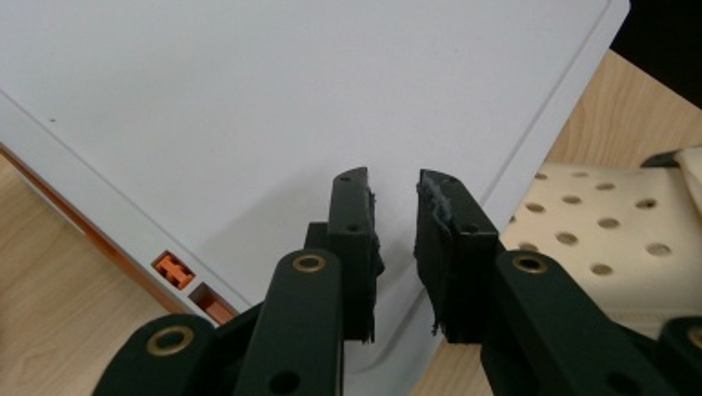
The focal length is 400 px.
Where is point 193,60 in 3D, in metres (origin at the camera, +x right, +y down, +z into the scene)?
(-0.050, -0.044, 0.125)

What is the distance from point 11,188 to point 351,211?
29.0 cm

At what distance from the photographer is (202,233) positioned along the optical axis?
0.102 metres

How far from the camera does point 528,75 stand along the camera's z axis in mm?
155

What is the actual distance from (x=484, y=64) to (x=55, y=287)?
270 millimetres

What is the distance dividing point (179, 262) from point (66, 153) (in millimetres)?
42

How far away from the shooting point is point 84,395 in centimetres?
21.9

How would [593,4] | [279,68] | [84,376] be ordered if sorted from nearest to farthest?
[279,68], [593,4], [84,376]

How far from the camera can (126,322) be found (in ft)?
0.785

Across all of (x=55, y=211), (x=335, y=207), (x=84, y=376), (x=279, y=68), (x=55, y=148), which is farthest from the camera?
(x=55, y=211)

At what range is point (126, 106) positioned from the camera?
114 millimetres

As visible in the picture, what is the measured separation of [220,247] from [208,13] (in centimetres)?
8.5

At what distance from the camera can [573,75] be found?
0.158 metres

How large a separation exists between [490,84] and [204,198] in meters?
0.110

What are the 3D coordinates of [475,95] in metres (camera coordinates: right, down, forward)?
(0.046, -0.038, 0.144)

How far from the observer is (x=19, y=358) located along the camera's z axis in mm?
221

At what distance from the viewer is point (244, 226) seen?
105 mm

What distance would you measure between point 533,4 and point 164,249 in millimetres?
182

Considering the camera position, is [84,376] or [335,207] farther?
[84,376]

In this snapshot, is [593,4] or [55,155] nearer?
[55,155]

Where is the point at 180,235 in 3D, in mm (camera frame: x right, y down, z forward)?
(-43, 9, 100)

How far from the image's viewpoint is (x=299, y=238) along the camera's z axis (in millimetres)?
107

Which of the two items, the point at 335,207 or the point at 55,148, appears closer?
the point at 335,207
